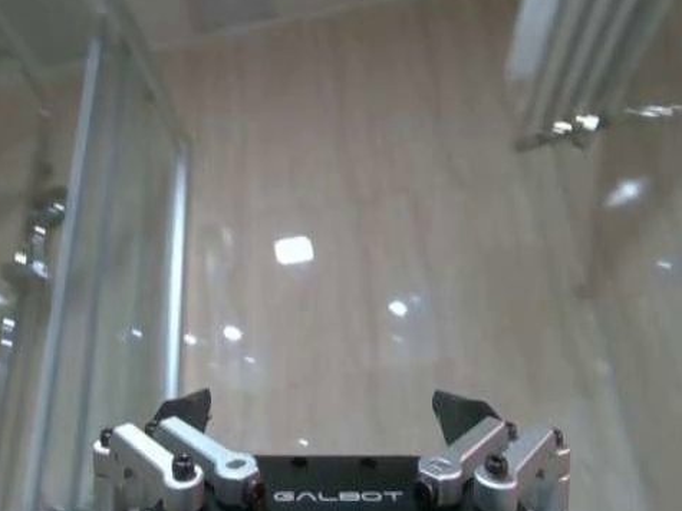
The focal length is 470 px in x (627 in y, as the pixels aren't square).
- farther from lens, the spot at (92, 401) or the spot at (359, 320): The spot at (359, 320)
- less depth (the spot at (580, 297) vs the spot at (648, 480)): The spot at (648, 480)
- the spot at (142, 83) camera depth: 1.35 m
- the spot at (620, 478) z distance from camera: 1.16 m
